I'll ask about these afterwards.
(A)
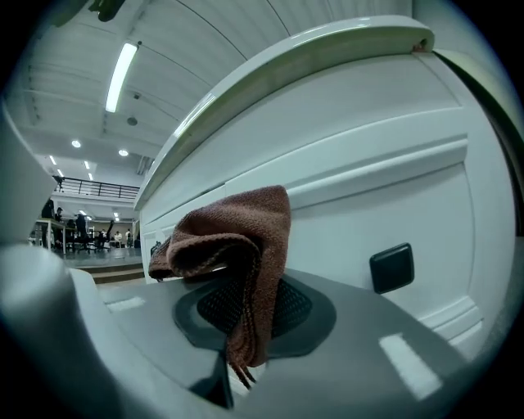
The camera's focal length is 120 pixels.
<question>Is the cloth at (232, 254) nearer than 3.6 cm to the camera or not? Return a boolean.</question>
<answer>false</answer>
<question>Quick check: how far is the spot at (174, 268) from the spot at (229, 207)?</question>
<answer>around 5.8 cm</answer>
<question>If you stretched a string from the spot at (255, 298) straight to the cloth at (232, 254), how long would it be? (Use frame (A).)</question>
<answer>around 3.7 cm</answer>
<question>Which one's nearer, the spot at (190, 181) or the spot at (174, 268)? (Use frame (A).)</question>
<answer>the spot at (174, 268)</answer>
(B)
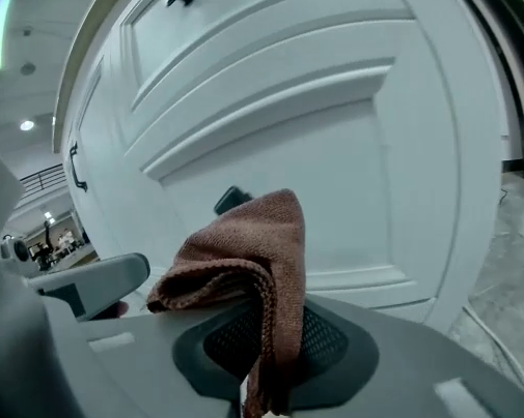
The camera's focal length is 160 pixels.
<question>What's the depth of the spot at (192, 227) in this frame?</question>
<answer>around 16.0 cm</answer>
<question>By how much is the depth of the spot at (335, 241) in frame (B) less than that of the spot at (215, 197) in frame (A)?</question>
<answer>5.4 cm</answer>
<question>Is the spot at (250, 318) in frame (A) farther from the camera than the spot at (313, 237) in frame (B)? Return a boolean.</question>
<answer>false</answer>
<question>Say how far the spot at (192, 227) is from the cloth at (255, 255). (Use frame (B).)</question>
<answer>around 10.5 cm</answer>
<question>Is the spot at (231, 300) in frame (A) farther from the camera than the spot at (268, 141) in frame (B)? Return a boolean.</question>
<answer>false</answer>
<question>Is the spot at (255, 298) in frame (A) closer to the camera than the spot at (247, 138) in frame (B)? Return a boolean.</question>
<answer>true</answer>
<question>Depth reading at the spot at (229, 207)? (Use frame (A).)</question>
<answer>around 9.1 cm</answer>
